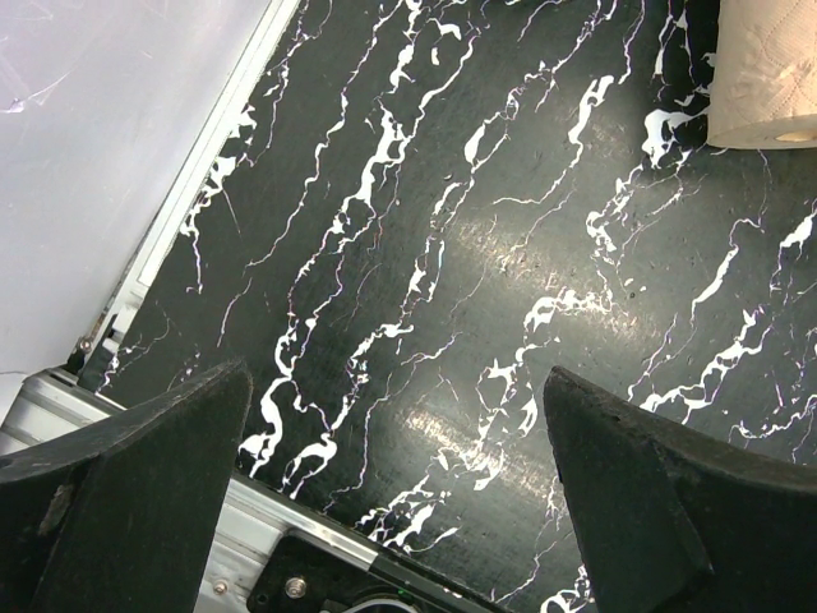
Prompt: can u tell if the tan roll is left or right of gripper
Response: Right.

Prompt: what's the forward distance to the tan roll from the fingertips along the gripper's axis
Response: 190 mm.

